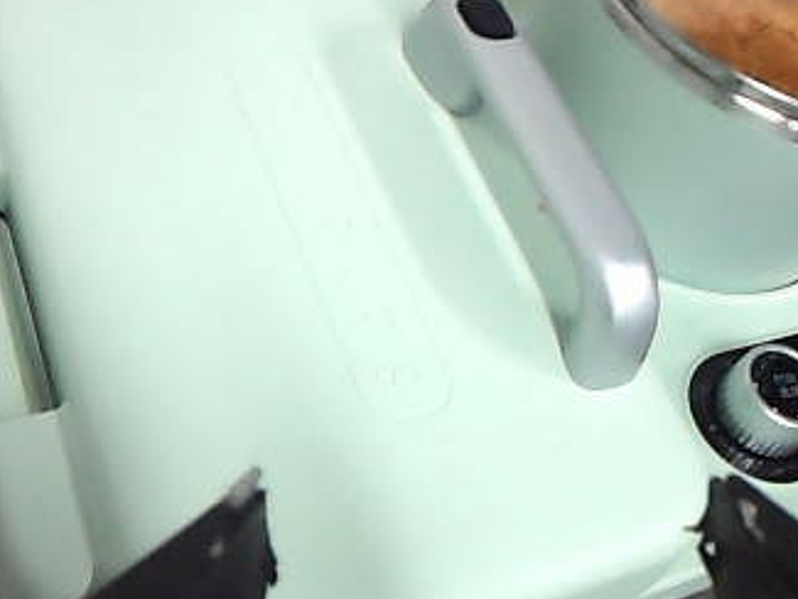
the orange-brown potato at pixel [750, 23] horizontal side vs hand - Right.
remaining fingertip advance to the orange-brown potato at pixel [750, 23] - 28 centimeters.
